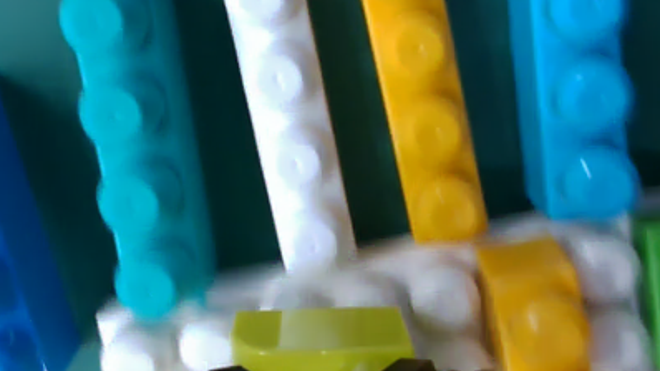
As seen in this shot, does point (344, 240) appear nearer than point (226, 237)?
Yes

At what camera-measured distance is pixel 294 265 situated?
0.976ft

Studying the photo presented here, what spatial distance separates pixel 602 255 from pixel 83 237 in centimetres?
22.0

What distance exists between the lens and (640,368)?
311 mm

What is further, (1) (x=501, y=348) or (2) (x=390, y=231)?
(2) (x=390, y=231)

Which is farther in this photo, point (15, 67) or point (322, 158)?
point (15, 67)

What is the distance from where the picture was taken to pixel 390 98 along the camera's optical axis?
298 millimetres

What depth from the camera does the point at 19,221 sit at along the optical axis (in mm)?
311

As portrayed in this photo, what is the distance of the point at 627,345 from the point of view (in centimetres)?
30.1

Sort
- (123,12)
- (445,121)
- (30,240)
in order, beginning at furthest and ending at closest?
(30,240)
(445,121)
(123,12)

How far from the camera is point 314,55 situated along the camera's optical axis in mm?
294

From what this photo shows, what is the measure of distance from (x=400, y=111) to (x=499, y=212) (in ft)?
0.236

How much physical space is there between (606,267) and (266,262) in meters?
0.143

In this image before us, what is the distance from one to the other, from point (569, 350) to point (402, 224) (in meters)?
0.096

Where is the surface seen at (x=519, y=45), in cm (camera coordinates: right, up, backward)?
(7.7, 5.7, -30.4)

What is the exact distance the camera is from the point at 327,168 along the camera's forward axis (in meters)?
0.293

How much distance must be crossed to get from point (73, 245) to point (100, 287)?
22mm

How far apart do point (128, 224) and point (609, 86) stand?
0.177m

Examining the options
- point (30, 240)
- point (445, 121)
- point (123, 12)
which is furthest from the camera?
point (30, 240)

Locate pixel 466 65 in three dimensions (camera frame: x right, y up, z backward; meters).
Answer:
(0.058, 0.051, -0.319)

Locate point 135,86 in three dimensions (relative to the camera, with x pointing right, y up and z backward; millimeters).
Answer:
(-69, 35, -266)

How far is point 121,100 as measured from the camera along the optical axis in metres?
0.263

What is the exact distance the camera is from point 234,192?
13.00 inches
